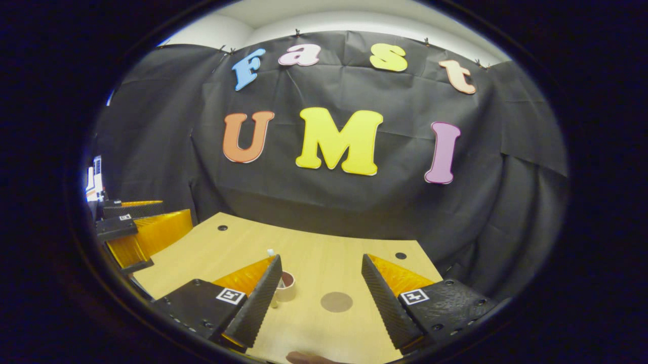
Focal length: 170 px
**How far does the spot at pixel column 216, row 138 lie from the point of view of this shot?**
83.4 cm.

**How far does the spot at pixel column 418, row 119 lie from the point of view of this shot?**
64.8 cm.

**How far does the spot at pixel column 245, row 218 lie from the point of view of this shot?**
85.1 cm.

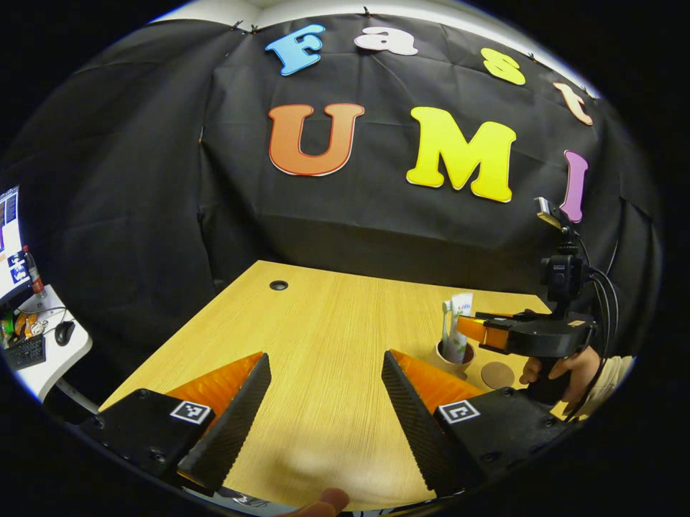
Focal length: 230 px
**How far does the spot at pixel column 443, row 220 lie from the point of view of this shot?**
65.6 cm.

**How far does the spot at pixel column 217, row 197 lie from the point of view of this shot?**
69.2 cm.

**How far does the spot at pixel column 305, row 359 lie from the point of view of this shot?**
40.8 cm.

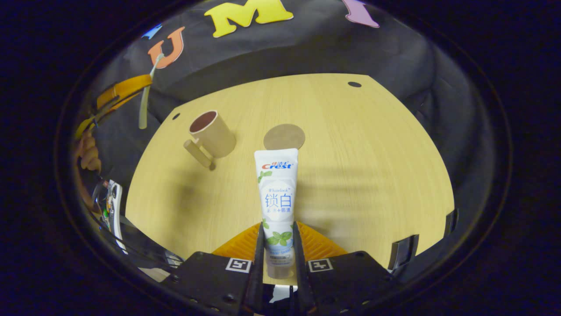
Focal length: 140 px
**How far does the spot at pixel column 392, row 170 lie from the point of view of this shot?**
22.2 cm.

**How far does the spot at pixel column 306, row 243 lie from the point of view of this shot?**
9.4 cm.

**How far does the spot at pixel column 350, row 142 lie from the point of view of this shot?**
27.5 cm.

